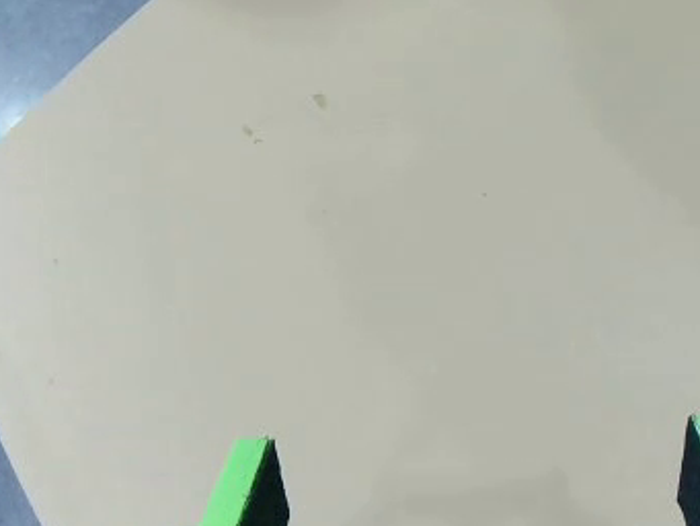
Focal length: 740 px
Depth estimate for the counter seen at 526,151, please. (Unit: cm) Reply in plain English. About 46.1 cm from the camera.
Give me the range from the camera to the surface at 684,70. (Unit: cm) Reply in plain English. Roughly 43.6 cm.
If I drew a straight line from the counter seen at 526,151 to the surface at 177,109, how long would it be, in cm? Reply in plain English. Just about 26.6 cm.
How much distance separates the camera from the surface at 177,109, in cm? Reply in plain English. The surface at 177,109 sits about 55.1 cm away.
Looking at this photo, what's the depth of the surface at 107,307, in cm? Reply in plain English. 53.8 cm.
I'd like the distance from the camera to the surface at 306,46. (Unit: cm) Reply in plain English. Close to 52.6 cm.
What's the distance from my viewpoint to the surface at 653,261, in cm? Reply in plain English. 42.3 cm or so.
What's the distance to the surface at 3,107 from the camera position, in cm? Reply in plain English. I'd estimate 179.8 cm.
